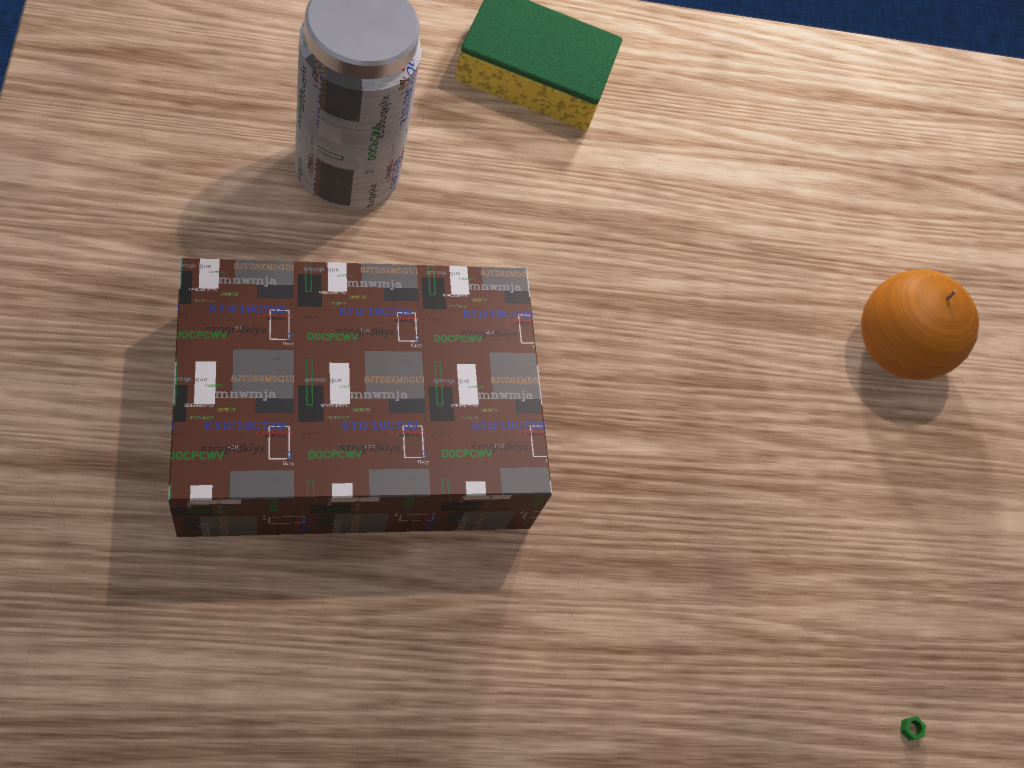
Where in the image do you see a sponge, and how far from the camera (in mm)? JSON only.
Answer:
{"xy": [538, 59], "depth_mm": 816}

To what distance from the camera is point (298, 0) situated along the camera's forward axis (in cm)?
84.5

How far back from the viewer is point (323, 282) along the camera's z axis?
66.4cm

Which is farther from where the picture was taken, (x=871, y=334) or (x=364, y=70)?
(x=871, y=334)

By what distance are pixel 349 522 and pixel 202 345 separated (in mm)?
135

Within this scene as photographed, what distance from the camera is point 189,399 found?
2.011ft

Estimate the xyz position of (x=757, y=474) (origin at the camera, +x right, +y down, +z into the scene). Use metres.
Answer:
(0.167, 0.062, 0.738)

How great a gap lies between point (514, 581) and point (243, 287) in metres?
0.244

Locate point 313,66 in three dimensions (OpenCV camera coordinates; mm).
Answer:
(-120, -191, 653)

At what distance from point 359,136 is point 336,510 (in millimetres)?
240

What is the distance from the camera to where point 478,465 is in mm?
630

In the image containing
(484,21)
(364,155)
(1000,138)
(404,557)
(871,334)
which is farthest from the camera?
(1000,138)

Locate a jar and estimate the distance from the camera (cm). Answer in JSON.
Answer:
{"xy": [355, 98], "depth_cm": 66.0}

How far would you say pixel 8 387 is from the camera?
0.662 metres

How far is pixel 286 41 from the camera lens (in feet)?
2.704

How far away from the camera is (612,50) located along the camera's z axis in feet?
2.741

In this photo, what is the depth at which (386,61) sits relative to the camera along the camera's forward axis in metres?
0.642

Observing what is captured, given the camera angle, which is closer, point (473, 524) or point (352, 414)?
point (352, 414)

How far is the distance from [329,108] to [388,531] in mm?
264
